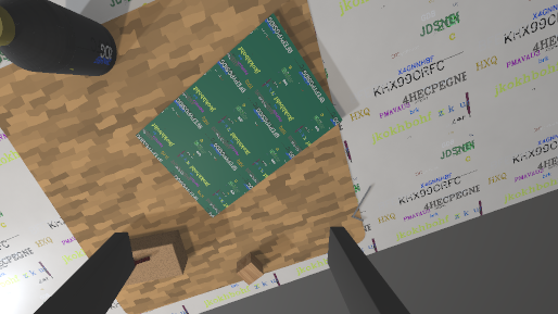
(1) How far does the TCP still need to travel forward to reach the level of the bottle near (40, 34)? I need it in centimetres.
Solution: 17.3
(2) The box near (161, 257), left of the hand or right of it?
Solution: left
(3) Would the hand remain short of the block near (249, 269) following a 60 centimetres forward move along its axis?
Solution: No
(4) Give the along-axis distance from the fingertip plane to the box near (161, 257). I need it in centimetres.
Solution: 26.3
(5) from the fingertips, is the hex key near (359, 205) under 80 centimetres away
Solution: Yes
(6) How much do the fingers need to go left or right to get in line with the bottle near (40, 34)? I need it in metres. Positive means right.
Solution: -0.171
